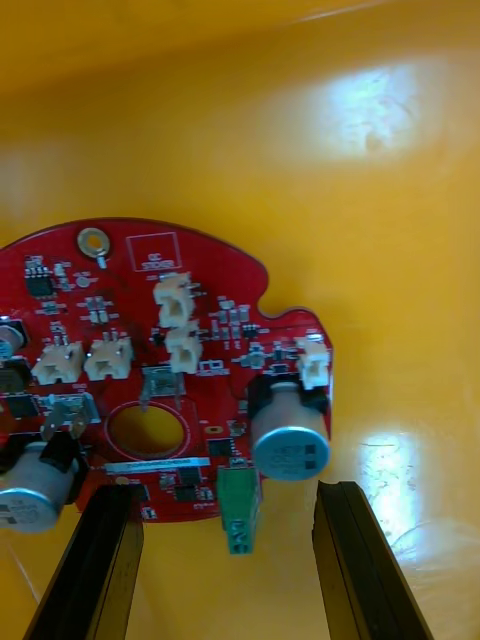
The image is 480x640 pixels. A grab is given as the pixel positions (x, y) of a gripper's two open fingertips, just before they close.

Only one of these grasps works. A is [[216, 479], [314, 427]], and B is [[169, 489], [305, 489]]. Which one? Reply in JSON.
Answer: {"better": "B", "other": "finger_hits_object"}

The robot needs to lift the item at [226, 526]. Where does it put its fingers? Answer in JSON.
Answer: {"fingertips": [[178, 499], [296, 500]]}

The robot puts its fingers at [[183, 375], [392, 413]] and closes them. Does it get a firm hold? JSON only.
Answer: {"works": true}

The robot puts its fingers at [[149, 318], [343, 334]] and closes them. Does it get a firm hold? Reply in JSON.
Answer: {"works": false, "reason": "slips"}

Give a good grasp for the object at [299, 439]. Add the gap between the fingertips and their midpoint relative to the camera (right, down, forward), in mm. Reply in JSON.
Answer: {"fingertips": [[199, 385], [373, 403]], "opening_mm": 40, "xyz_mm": [13, 19, 88]}

